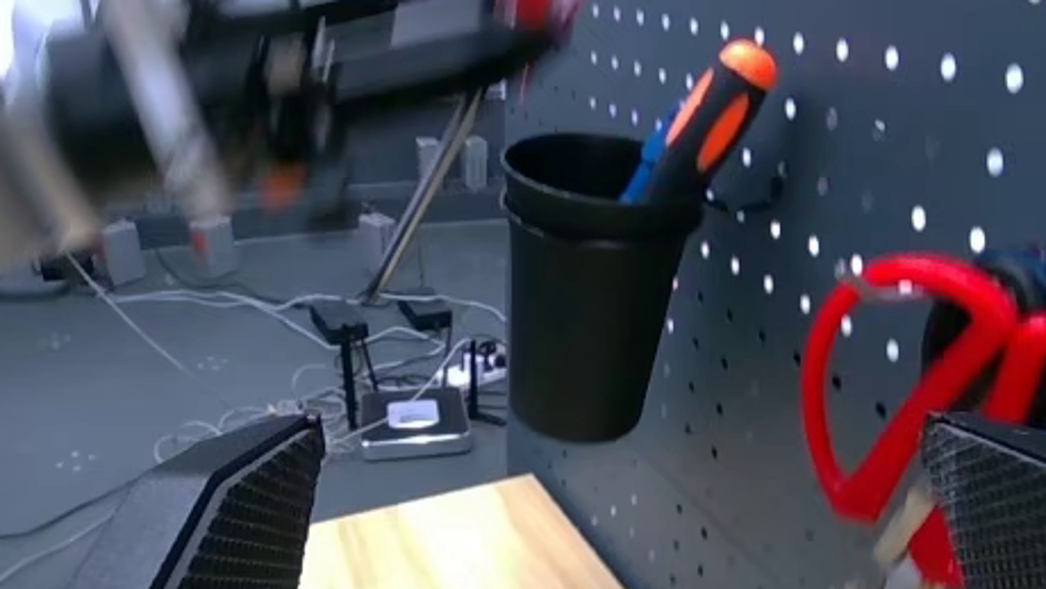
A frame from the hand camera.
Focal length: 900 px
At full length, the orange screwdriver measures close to 0.06 metres.
